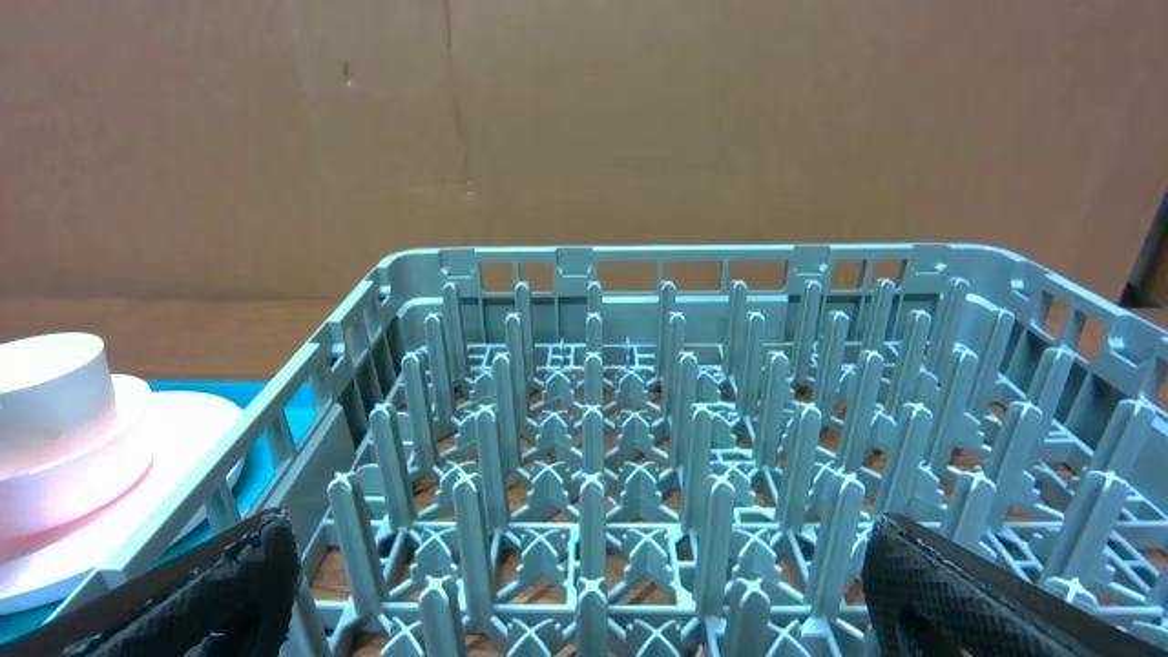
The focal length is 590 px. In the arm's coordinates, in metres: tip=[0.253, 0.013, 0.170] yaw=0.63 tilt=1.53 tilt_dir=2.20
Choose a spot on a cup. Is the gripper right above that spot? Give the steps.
Cup: at (52, 373)
Spot straight below the gripper: below the image
Gap right in the image ≈ -0.295 m
Gap up in the image ≈ 0.206 m
Image right, in the arm's axes = (cos(yaw), sin(yaw)) = (cos(0.63), sin(0.63)) = (0.808, 0.589)
Image up, in the arm's axes = (-sin(yaw), cos(yaw)) = (-0.589, 0.808)
Move = gap right · image right + gap up · image up = -0.295 · (0.808, 0.589) + 0.206 · (-0.589, 0.808) = (-0.360, -0.007) m
Target = tip + move = (0.253, 0.013) + (-0.360, -0.007) = (-0.107, 0.006) m
Distance to move = √((-0.360)² + (-0.007)²) = 0.360 m
Lined up (within 0.02 m)? 0.360 ≥ 0.02, so no
